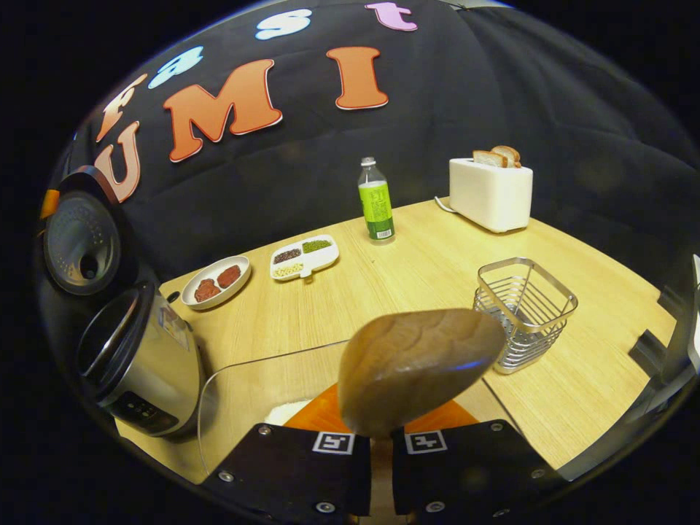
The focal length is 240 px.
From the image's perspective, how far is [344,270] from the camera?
43.8cm

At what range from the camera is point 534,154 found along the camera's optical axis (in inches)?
21.05

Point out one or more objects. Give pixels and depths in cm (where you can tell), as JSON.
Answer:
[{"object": "spoon", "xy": [417, 364]}, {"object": "holder", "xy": [524, 311], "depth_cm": 23.6}]

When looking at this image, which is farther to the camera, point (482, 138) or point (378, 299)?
point (482, 138)

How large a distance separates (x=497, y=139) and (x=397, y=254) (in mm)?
684

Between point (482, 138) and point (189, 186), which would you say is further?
point (482, 138)

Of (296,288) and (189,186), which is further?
(189,186)

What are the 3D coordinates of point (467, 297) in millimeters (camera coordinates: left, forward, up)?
(-164, 296, -55)

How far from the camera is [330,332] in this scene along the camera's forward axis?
0.303 meters

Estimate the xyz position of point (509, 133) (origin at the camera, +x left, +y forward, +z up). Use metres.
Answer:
(-0.561, 0.581, 0.549)

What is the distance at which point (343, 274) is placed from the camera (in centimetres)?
42.5

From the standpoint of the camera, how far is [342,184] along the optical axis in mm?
637

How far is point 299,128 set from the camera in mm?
526

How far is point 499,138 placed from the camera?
61.5cm

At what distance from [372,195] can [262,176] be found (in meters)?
0.346

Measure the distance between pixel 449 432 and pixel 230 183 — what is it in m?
0.708

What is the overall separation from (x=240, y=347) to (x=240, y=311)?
10.2 centimetres

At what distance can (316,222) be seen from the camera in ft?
2.236
